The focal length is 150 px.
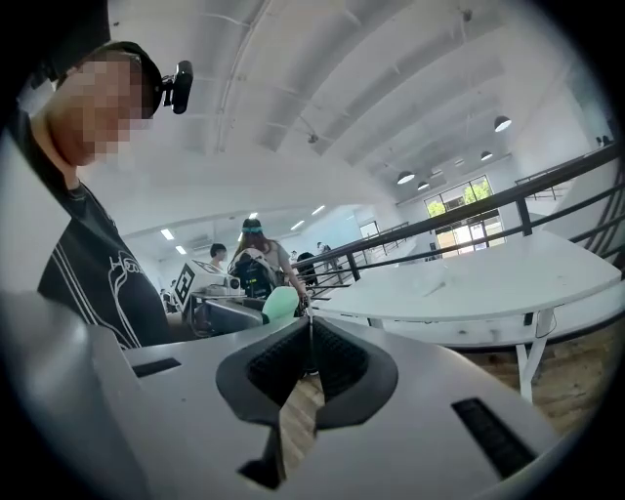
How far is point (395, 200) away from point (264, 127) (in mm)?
7037

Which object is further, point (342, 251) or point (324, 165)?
point (324, 165)

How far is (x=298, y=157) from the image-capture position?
354.8 cm

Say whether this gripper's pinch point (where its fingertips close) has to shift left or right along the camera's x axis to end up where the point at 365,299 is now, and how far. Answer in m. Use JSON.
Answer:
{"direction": "right", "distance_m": 0.278}

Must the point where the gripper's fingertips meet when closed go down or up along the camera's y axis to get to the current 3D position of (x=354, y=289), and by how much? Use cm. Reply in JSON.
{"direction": "down", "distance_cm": 23.3}

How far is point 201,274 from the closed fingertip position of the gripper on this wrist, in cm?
17.0

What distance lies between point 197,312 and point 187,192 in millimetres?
2848

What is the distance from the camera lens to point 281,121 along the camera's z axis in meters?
2.45

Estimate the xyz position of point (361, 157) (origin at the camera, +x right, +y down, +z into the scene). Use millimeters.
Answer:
(1687, -3089, 4571)

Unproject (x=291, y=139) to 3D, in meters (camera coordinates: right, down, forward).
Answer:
(-0.525, -2.558, 3.058)

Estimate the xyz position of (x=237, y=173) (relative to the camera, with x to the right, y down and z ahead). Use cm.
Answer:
(-149.5, -143.9, 255.8)

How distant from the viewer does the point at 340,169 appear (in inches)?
182.30

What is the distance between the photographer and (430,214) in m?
6.15

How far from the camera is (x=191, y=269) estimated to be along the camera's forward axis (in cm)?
18.0

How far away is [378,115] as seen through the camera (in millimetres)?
2920

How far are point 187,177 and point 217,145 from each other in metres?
0.79

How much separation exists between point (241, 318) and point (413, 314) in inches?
20.95

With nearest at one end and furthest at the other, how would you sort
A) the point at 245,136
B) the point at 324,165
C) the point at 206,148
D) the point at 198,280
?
1. the point at 198,280
2. the point at 206,148
3. the point at 245,136
4. the point at 324,165

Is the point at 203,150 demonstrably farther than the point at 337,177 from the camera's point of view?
No

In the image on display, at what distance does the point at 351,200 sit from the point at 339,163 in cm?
134.7

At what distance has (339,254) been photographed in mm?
1662

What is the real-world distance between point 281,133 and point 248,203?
1703mm

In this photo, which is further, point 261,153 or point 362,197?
point 362,197

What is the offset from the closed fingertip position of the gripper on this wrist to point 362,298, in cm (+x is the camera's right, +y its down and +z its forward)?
(27.1, 22.7, 63.6)

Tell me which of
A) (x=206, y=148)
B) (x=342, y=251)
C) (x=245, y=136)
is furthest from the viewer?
(x=245, y=136)

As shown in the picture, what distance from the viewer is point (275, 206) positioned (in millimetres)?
3040

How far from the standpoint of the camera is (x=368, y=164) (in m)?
5.18
